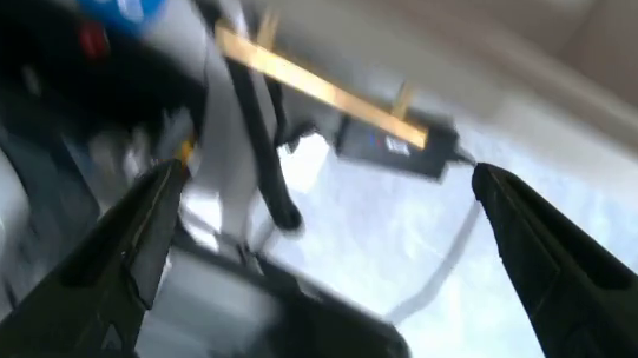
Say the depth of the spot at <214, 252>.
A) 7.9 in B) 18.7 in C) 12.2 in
C
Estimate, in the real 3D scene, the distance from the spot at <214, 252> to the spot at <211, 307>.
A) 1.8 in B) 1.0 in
A
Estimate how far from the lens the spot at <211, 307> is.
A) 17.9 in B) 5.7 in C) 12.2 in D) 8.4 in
C
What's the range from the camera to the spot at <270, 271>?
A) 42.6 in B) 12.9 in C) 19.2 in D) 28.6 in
B
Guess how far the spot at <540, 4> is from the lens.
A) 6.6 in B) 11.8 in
B
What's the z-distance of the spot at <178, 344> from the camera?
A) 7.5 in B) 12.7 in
B
